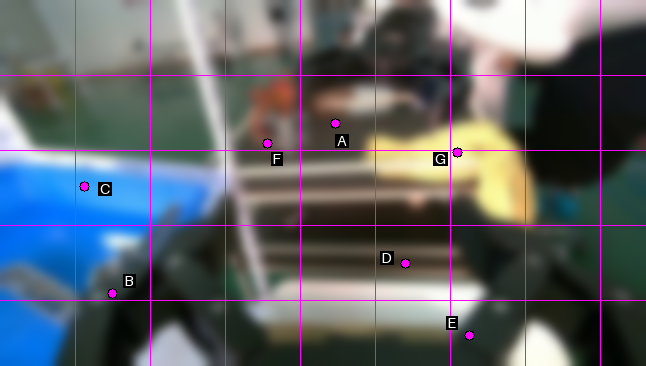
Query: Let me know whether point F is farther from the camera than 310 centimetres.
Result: no
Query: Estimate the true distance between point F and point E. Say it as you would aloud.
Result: one hundred forty-three centimetres
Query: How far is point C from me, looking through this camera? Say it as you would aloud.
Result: fifty-six centimetres
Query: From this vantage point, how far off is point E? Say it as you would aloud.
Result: seven centimetres
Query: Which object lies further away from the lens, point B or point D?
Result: point D
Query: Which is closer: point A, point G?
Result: point G
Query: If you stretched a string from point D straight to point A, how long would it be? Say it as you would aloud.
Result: seventy-four centimetres
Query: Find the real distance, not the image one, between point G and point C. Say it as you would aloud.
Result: one hundred centimetres
